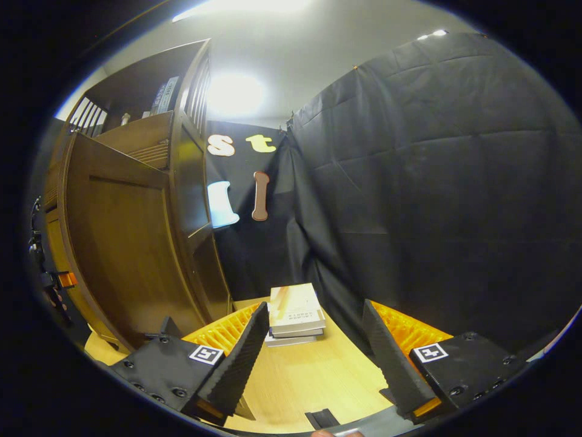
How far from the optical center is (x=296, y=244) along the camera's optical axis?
1243 millimetres

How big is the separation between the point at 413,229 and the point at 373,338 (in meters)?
0.615

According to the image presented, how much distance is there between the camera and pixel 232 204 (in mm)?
981

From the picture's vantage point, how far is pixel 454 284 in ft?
1.430

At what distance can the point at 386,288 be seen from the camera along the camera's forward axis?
731 millimetres

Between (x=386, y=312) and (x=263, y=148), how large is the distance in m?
1.363

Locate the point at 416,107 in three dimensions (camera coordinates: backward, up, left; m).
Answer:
(-0.473, 0.456, -0.426)

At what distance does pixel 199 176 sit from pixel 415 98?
0.814 metres

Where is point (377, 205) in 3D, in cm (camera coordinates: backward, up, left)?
(-74.0, 6.3, -35.4)

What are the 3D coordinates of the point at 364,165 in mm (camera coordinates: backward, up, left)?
(-782, 269, -316)

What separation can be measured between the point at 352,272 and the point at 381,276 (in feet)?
0.609

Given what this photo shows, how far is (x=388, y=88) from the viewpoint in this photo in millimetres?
559

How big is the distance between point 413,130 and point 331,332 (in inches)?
33.54

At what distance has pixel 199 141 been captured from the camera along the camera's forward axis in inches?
21.10

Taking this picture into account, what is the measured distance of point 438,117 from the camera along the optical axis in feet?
1.342

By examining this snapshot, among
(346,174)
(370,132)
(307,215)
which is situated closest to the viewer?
(370,132)

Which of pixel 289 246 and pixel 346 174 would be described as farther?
pixel 289 246

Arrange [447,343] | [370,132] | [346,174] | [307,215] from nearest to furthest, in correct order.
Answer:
[447,343] → [370,132] → [346,174] → [307,215]

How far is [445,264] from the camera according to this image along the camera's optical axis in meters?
0.471

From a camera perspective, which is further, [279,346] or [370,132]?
[370,132]

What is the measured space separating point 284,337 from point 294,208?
91.0 cm

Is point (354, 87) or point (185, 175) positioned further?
point (354, 87)

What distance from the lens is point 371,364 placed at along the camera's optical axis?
0.357 metres
